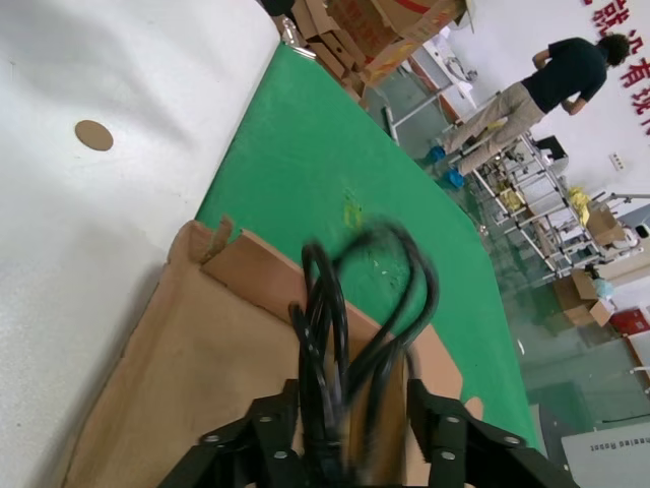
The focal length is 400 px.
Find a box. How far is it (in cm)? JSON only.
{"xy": [583, 309], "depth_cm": 461.6}
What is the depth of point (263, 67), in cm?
52.6
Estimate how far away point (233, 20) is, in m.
0.522
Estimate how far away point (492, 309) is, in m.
0.703
